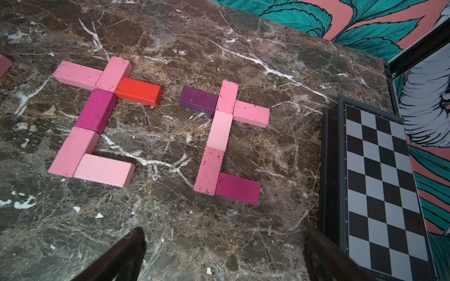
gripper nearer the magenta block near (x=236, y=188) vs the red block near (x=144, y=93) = The magenta block
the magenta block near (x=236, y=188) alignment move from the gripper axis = 0.7 in right, 2.4 in down
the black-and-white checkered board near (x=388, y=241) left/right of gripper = Right
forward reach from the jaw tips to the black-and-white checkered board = 2.7 in
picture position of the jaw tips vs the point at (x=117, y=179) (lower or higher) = Lower
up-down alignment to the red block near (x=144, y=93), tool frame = 1.8 in up
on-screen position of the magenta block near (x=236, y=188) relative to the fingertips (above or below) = Above
